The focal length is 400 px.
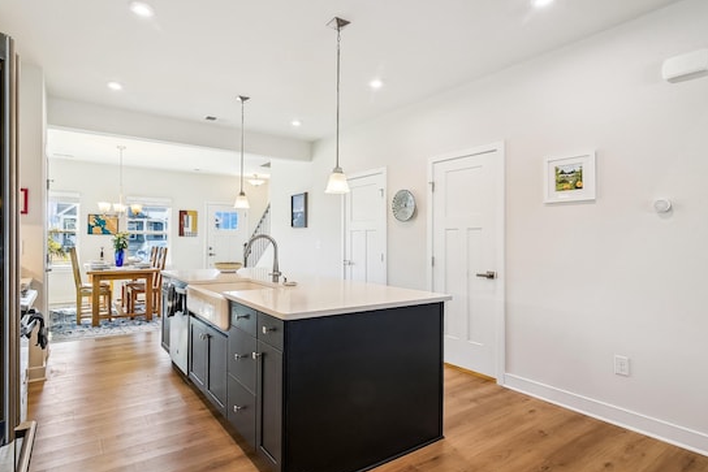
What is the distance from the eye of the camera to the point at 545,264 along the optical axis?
10.4 feet

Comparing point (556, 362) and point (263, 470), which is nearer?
point (263, 470)

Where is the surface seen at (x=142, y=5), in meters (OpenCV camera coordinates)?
(-1.35, -1.46, 2.44)

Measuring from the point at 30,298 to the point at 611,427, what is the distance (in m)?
3.99

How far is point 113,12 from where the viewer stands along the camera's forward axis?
2512mm

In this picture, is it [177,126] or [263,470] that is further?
[177,126]

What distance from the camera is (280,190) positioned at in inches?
270

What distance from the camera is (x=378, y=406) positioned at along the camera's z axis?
2.15 m

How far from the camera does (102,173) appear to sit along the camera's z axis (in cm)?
748

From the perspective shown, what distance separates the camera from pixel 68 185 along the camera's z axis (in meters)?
7.15

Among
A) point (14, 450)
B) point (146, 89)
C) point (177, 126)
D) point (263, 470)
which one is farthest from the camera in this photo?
point (177, 126)

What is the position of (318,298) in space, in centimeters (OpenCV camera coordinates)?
(-21, 36, 226)

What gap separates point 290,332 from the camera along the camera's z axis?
1.84 meters

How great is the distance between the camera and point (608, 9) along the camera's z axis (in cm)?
261

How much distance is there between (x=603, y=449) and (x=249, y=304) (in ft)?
7.38

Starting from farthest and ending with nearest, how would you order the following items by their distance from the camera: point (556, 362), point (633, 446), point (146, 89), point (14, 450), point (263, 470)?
point (146, 89), point (556, 362), point (633, 446), point (263, 470), point (14, 450)

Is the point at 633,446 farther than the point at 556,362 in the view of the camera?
No

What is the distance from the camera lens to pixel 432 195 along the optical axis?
13.4 ft

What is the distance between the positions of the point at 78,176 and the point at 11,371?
758 centimetres

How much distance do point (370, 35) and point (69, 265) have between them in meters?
7.28

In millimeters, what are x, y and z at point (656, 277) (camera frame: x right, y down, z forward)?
(1916, 265, 2614)

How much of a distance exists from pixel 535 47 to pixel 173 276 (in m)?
3.57

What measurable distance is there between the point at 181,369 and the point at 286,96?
2826 millimetres
